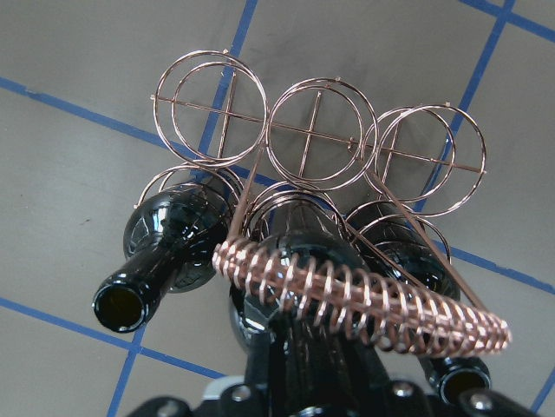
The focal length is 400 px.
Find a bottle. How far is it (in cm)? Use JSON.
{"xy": [172, 234], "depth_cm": 25.6}
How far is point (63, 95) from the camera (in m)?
0.408
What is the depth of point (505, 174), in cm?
42.2
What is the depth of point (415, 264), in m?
0.277
